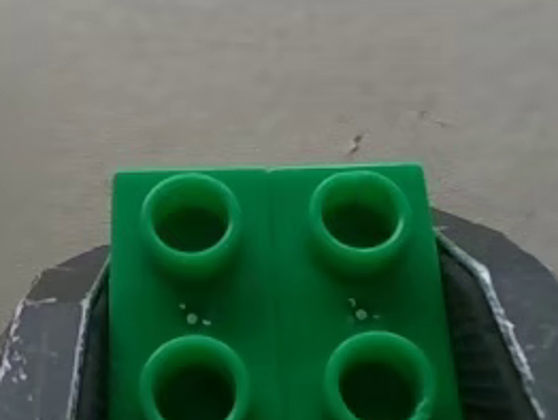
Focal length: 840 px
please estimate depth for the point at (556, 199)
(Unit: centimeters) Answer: roughly 12.6cm
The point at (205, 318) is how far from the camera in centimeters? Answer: roughly 7.7cm
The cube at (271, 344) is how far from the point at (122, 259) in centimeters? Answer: roughly 1.6cm
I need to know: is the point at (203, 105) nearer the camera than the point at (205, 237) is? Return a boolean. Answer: false
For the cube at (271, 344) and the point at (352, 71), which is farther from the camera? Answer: the point at (352, 71)
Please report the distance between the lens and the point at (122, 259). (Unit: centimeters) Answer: roughly 7.9cm
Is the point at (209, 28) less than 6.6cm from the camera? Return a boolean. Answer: false
